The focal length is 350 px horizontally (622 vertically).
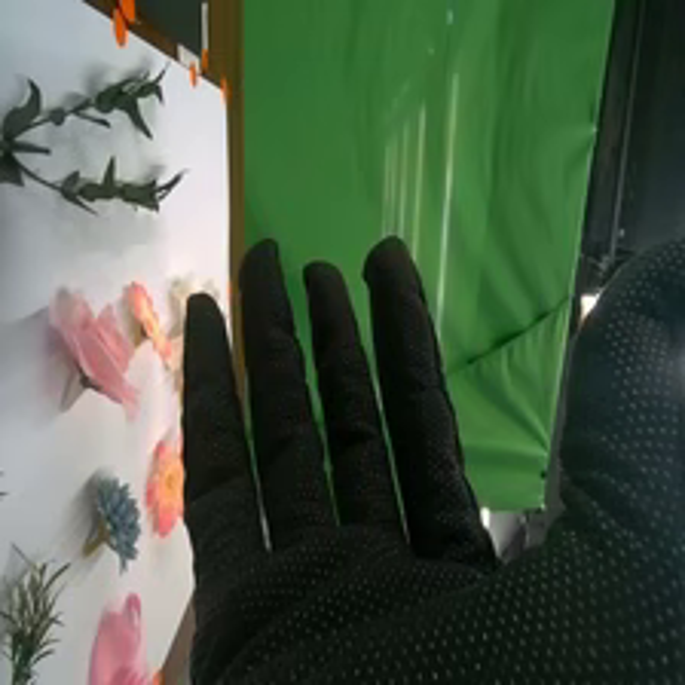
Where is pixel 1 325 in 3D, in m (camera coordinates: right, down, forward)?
(-0.164, -0.004, 0.164)

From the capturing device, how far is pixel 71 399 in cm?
20.5

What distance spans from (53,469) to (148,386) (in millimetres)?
90

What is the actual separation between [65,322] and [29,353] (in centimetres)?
2.4

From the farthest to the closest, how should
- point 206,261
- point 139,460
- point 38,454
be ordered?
point 206,261 > point 139,460 > point 38,454

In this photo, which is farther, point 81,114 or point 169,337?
point 169,337

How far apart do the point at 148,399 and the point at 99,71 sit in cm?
13.9

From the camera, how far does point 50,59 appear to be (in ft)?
0.60

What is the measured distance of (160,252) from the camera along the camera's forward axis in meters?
0.29

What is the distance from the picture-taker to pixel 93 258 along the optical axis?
0.22 meters

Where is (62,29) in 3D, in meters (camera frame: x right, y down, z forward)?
(-0.157, -0.097, 0.190)

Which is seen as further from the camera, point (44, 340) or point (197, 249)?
point (197, 249)

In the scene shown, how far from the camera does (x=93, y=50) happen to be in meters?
0.21

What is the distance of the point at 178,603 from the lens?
350 mm

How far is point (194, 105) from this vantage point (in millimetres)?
346

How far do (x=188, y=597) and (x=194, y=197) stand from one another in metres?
0.24

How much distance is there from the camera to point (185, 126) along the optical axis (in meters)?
0.33
